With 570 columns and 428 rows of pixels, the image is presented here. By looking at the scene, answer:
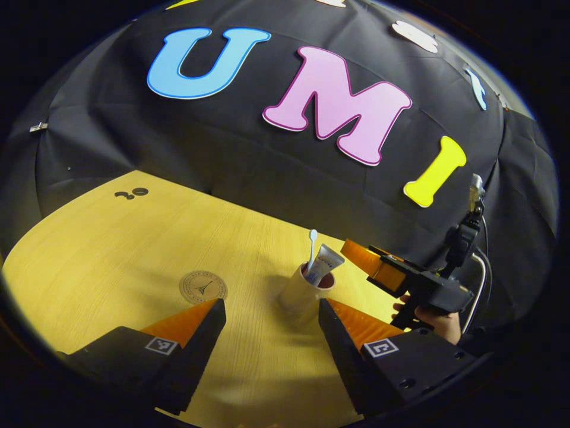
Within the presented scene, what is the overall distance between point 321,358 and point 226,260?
31.7 cm

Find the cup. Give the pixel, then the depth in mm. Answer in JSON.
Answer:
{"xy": [302, 296], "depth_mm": 320}

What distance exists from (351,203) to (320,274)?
364 millimetres

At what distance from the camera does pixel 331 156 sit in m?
0.514

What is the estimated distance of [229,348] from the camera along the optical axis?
223 mm

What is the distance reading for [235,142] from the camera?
497 millimetres

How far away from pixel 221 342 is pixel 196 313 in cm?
20.2

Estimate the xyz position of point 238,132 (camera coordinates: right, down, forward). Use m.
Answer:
(-0.126, -0.259, 0.477)

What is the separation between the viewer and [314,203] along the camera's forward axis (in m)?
0.611

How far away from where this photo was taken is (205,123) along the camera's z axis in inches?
17.92

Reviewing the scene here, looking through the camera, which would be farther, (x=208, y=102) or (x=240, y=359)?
(x=208, y=102)

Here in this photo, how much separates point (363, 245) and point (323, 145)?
465 millimetres

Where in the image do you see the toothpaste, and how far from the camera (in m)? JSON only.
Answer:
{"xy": [323, 265], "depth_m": 0.307}

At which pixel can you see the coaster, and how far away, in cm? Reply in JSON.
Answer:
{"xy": [203, 287], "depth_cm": 31.4}

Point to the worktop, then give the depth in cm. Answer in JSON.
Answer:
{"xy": [133, 249], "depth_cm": 30.0}

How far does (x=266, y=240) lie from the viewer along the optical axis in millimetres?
534

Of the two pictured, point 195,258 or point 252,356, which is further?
point 195,258

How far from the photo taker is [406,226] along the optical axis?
2.098 feet

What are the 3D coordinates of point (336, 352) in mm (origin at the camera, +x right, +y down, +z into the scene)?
(34, 96, 84)

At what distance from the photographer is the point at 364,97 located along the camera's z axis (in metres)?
0.394

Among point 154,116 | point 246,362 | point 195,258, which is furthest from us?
point 154,116
